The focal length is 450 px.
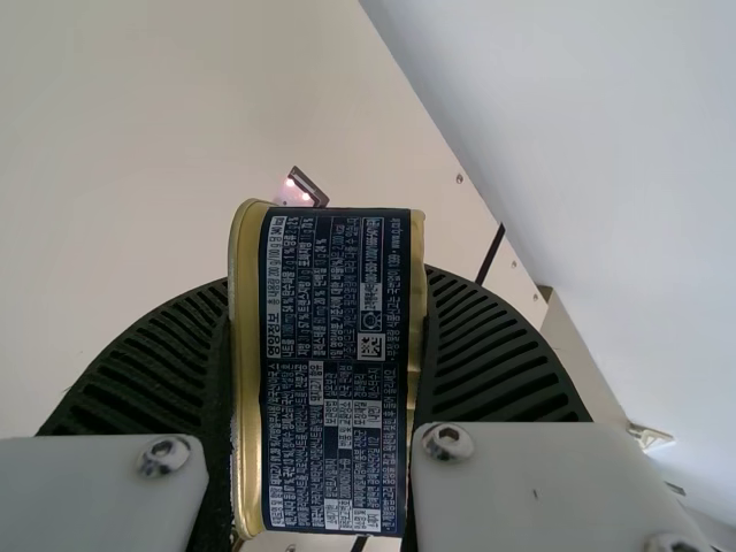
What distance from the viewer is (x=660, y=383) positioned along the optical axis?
118.6 centimetres

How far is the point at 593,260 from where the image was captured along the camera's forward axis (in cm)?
83.2

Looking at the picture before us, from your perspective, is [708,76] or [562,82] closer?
[708,76]

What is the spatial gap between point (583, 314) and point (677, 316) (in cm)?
20.5

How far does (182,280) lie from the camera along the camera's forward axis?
16.08 inches

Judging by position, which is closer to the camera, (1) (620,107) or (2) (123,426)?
(2) (123,426)

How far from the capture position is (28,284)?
0.327 metres

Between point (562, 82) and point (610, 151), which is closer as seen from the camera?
point (562, 82)

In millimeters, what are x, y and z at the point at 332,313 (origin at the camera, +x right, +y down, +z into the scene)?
(-8, 11, 107)

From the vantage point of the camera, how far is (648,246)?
722 mm

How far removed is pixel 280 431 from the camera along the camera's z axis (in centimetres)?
10.9

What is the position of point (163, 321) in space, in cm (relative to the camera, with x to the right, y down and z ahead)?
(-4.8, 1.2, 10.4)

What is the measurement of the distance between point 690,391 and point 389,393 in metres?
1.335

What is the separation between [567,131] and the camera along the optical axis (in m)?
0.591

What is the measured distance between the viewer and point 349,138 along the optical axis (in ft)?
1.714

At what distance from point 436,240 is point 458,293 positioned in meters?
0.558

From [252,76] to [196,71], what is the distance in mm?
56
